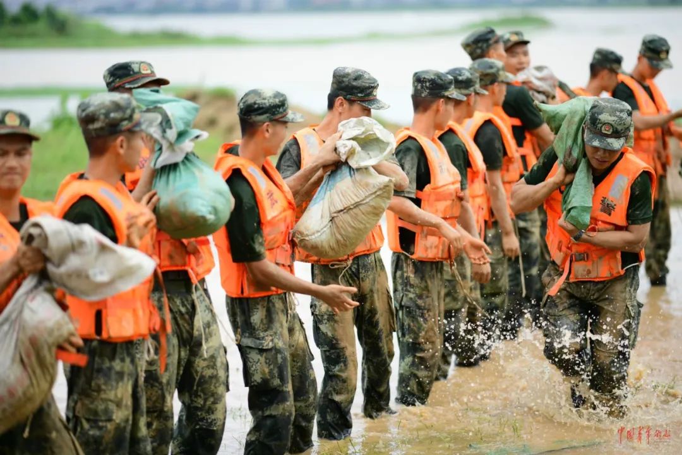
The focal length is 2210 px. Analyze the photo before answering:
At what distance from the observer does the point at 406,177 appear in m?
13.5

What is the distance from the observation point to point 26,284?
9.34m

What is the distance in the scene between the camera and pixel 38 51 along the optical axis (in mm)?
55094

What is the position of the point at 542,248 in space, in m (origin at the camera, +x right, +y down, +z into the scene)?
(1.92, 0.20, 21.00)

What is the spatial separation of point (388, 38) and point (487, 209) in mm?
40539

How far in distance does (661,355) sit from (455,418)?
349 cm

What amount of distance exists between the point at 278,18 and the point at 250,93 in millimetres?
50626

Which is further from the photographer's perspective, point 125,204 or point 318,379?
point 318,379

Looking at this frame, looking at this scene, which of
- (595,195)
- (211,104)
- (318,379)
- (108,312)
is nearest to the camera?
(108,312)

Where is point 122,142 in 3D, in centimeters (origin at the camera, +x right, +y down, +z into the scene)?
(-99, -38, 999)

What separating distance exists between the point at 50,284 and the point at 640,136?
43.1 feet

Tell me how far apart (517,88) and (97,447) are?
10357mm

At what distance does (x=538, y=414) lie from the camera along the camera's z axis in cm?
1491

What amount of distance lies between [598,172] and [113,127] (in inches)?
188

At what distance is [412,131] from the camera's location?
49.1ft

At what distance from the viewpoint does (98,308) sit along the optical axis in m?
9.77

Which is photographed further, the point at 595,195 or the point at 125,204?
the point at 595,195

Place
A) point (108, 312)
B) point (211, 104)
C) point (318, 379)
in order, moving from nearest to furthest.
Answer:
1. point (108, 312)
2. point (318, 379)
3. point (211, 104)

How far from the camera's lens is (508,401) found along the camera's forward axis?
15.6m

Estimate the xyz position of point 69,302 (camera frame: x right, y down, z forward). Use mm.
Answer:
(-1221, 336, 9914)

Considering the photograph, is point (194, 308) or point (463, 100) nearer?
point (194, 308)

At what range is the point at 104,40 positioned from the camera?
56.3 meters

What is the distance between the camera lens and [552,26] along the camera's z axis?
53.2 metres
